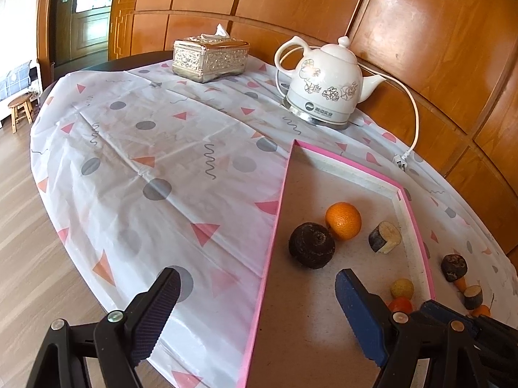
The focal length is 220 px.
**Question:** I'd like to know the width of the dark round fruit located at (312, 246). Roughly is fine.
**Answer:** 0.04m

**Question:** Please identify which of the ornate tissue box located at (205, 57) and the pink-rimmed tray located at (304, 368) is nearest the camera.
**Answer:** the pink-rimmed tray

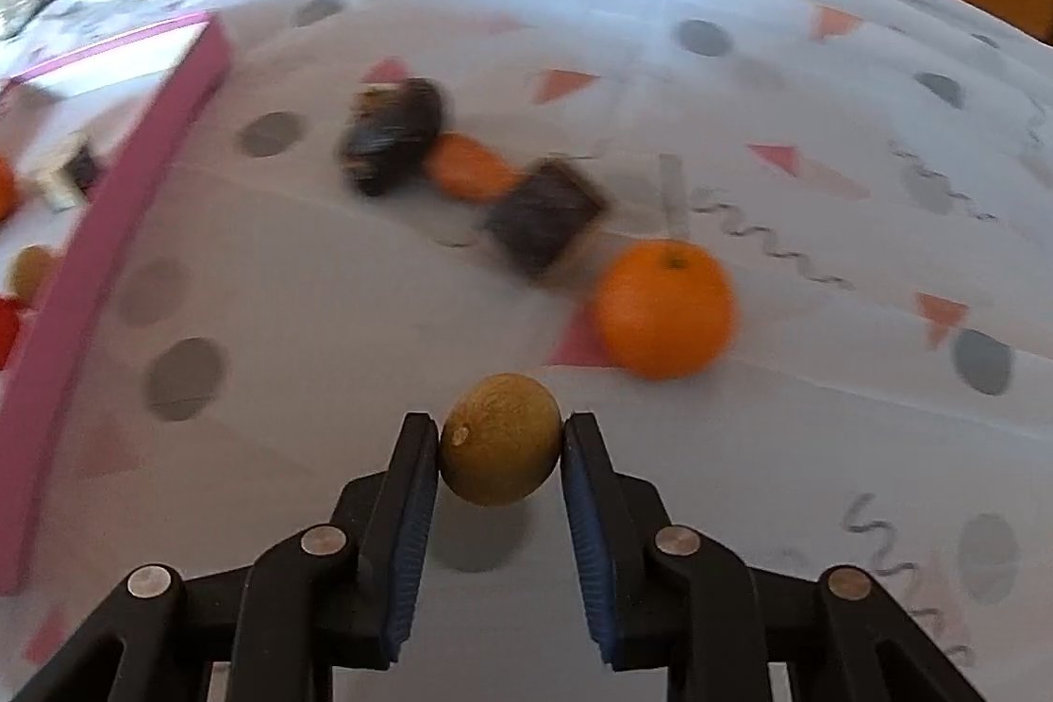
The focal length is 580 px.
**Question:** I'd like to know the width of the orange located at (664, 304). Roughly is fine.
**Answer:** 0.04m

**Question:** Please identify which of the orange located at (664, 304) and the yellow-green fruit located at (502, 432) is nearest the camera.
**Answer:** the yellow-green fruit

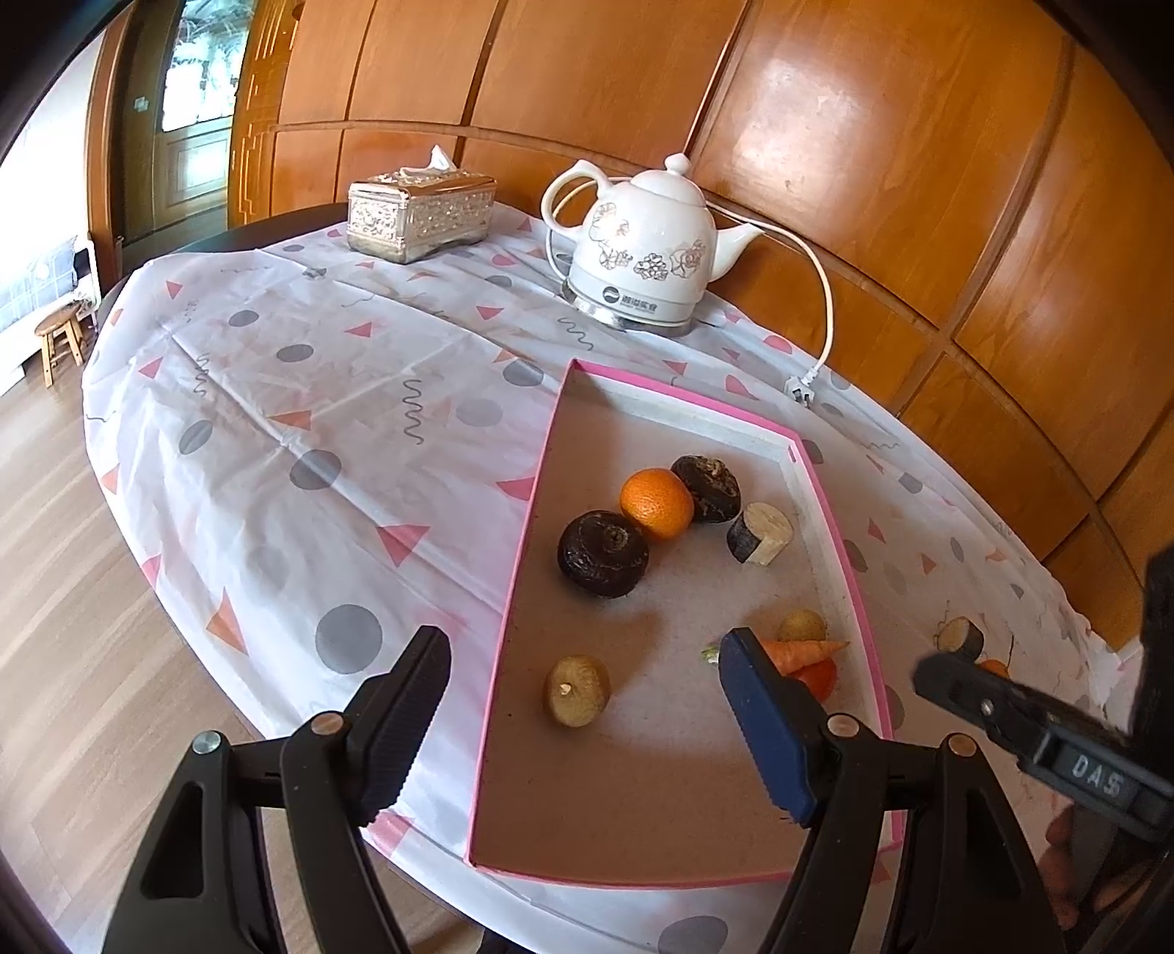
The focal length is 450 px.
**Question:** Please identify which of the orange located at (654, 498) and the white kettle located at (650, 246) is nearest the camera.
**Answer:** the orange

